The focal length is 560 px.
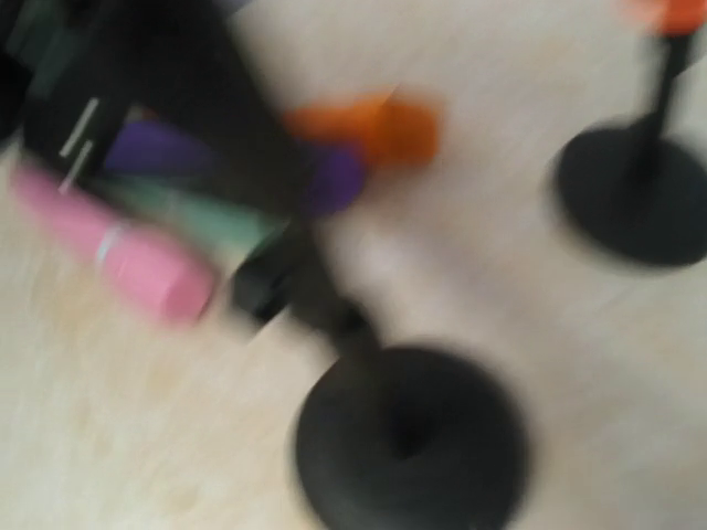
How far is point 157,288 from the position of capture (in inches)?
11.84

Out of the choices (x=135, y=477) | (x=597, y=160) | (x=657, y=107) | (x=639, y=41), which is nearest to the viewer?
(x=657, y=107)

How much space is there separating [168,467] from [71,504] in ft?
0.204

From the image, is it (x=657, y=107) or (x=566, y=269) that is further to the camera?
(x=566, y=269)

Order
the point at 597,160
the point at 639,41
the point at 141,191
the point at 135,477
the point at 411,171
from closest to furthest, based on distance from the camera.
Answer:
the point at 141,191 < the point at 135,477 < the point at 597,160 < the point at 411,171 < the point at 639,41

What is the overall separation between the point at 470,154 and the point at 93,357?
0.907 feet

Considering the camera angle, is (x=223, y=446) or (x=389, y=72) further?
(x=389, y=72)

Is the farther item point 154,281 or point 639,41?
point 639,41

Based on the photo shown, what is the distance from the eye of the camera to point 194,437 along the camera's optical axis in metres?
0.288

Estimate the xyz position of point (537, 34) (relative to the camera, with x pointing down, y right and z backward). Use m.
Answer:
(-0.190, 0.156, -0.433)

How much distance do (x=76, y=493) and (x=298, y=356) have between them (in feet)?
0.482

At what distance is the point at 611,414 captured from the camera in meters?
0.254

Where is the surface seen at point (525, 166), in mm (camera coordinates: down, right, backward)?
(-64, 115, -353)

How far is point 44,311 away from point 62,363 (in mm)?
50

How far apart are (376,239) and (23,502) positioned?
0.261 meters

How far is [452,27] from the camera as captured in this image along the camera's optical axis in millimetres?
458

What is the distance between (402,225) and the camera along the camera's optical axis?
13.53 inches

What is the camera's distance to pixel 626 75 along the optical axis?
1.269ft

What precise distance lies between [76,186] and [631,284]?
0.274 m

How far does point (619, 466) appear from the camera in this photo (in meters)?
0.238

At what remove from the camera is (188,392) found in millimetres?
305

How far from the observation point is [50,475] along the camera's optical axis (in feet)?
0.951

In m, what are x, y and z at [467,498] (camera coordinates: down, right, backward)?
(0.102, 0.053, -0.234)
